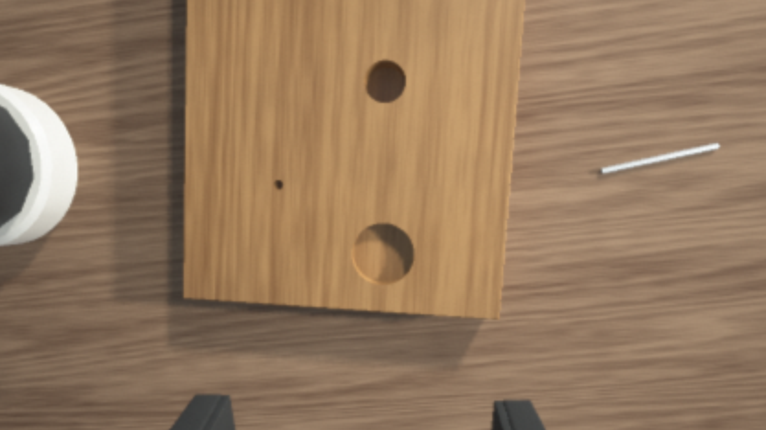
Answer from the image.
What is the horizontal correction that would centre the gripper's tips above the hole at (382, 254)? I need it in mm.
35
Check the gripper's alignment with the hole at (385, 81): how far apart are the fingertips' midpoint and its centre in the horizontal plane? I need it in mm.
119
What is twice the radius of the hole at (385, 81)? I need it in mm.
20
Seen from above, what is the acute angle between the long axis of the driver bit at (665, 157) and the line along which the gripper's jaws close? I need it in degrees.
13
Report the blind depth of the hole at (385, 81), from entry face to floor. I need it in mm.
12
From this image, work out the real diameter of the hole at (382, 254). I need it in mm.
31
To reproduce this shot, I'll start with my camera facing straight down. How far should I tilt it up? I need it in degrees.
4
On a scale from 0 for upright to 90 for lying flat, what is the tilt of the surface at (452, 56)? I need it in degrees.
90
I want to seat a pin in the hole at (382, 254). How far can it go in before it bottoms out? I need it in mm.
6
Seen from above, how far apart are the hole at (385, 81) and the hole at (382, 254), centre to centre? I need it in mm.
84
